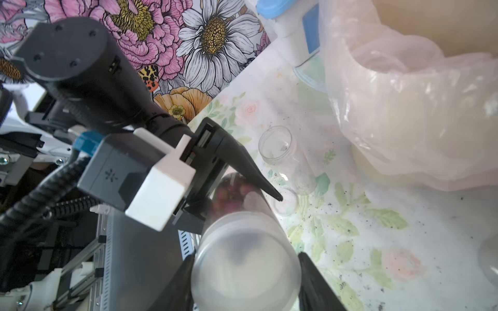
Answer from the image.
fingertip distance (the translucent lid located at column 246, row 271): 19 millimeters
